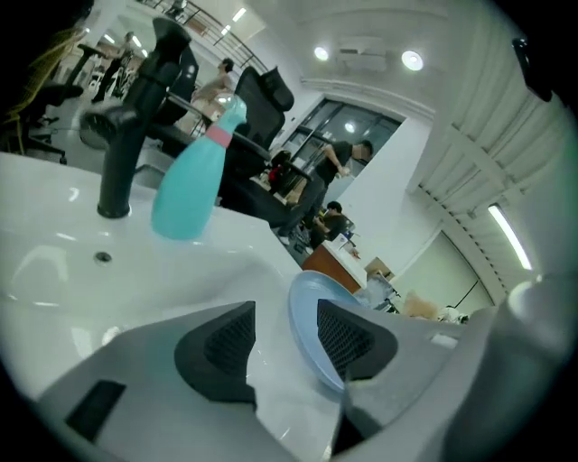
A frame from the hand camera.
### Distance of the spot at pixel 376,157 from the lens?
Options: 1401 millimeters | 308 millimeters | 657 millimeters | 2986 millimeters
2986 millimeters

### Distance of the spot at pixel 259,241 from the lens?
Options: 172 millimeters | 90 millimeters | 326 millimeters
326 millimeters

### Distance of the spot at pixel 161,217 from the lens?
Options: 220 millimeters | 135 millimeters | 357 millimeters
135 millimeters

### Distance of the spot at pixel 410,231 from the lens?
Options: 8469 millimeters | 4618 millimeters | 2518 millimeters
2518 millimeters

### Distance of the spot at pixel 272,116 from the lens?
Options: 248 millimeters | 1301 millimeters | 431 millimeters | 749 millimeters
749 millimeters

### Distance of the spot at pixel 195,180 from the lens?
Options: 33 millimeters | 67 millimeters | 136 millimeters
136 millimeters

### What's the camera's distance to the spot at pixel 325,260?
Options: 923 millimeters | 192 millimeters | 421 millimeters
923 millimeters

